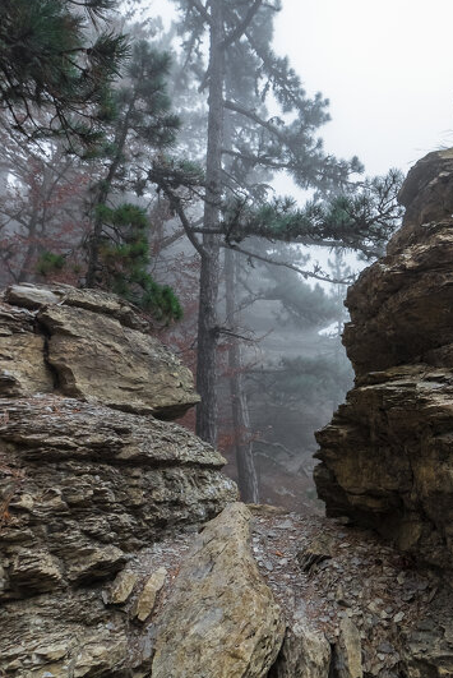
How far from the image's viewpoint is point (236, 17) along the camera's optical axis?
1210 cm

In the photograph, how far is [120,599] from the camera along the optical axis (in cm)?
338

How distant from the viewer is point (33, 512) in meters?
3.37

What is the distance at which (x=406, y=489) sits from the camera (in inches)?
143

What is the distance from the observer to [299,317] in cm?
1758

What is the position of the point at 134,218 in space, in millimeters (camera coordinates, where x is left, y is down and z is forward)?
(1426, -1933, 6558)

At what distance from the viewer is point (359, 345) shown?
14.9 feet

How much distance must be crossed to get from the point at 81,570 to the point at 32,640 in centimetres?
55

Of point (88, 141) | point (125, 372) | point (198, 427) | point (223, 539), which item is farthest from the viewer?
point (198, 427)

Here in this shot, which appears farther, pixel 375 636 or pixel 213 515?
pixel 213 515

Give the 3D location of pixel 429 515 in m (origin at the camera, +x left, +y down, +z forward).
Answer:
(-1.88, 1.62, 3.37)

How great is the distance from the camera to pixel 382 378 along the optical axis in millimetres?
3827

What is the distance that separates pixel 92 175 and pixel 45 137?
7733 millimetres

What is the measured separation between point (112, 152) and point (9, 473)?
5489 mm

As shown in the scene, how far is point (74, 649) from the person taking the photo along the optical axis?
2969mm

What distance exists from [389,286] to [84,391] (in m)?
3.65

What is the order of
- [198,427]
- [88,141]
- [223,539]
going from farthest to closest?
[198,427]
[88,141]
[223,539]

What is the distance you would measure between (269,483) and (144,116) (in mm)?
13919

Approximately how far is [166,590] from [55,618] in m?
0.86

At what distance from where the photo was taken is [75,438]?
3896mm

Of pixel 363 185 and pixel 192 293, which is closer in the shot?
pixel 363 185

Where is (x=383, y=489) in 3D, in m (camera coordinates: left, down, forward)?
(-1.64, 1.56, 3.85)
